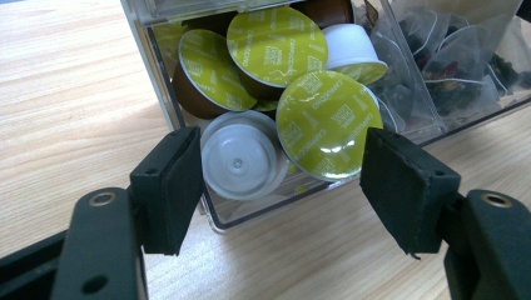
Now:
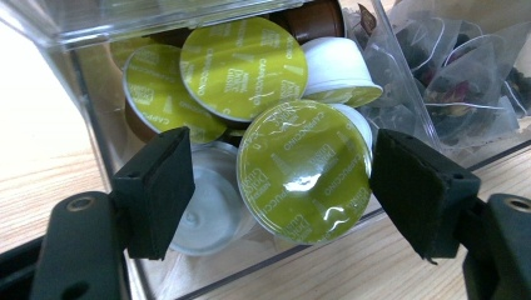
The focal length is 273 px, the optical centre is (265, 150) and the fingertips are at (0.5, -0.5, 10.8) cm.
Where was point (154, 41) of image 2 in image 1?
[194, 28]
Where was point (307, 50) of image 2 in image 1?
[326, 34]
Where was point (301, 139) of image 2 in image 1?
[325, 101]
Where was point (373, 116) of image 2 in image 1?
[378, 93]
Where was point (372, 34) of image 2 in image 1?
[375, 25]
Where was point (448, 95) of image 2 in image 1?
[441, 74]
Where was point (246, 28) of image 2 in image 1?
[276, 15]
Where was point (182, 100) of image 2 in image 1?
[223, 74]
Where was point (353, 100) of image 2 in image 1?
[363, 78]
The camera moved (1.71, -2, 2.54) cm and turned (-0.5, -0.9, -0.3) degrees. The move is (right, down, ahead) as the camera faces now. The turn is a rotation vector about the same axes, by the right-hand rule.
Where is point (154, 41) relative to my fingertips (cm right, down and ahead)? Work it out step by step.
Match in image 1: (194, 28)
Lens distortion: small
Without the rotation = (194, 28) rotated by (0.5, 0.9, 0.3) degrees = (199, 25)
Shift in x = 199 - 154 = 45 px
Pixels from centre = 199 - 265 = -66 px
Depth = (focal length * move right - pixels from centre * move ahead) / shift = (273 * 1.71 - (-66) * 2.54) / 45 = (466.83 - (-167.64)) / 45 = 634.47 / 45 = 14.1 cm
Right of the camera = (x - centre x) * depth / focal length = (154 - 265) * 14.1 / 273 = -5.7 cm
Down from the camera = (y - centre y) * depth / focal length = (41 - 150) * 14.1 / 273 = -5.6 cm
From the fingertips = (right, down, depth) - fingertips = (-5.7, -5.6, 14.1) - (0.5, -0.5, 10.8) = (-6.2, -5.1, 3.3) cm
Between the fingers? no
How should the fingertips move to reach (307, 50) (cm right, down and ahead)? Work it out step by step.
Match in image 1: (326, 34)
Lens distortion: small
Without the rotation = (326, 34) rotated by (0.5, 0.9, 0.3) degrees = (331, 31)
Shift in x = 331 - 307 = 24 px
Pixels from centre = 331 - 265 = 66 px
Depth = (focal length * move right - pixels from centre * move ahead) / shift = (273 * 1.71 - 66 * 2.54) / 24 = (466.83 - 167.64) / 24 = 299.19 / 24 = 12.5 cm
Right of the camera = (x - centre x) * depth / focal length = (307 - 265) * 12.5 / 273 = 1.9 cm
Down from the camera = (y - centre y) * depth / focal length = (50 - 150) * 12.5 / 273 = -4.6 cm
From the fingertips = (right, down, depth) - fingertips = (1.9, -4.6, 12.5) - (0.5, -0.5, 10.8) = (1.4, -4.1, 1.7) cm
Between the fingers? no
